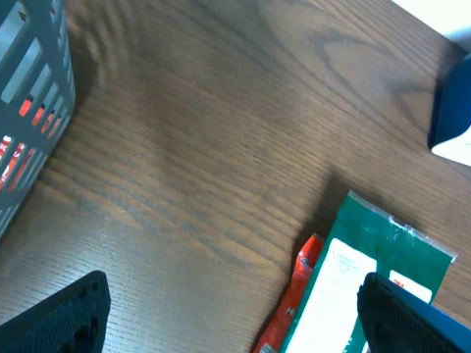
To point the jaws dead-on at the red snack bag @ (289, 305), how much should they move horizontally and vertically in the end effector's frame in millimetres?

53 to the right, then 160 down

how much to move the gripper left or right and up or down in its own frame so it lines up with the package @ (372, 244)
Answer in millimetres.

129 to the right, then 111 down

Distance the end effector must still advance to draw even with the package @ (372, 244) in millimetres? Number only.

164

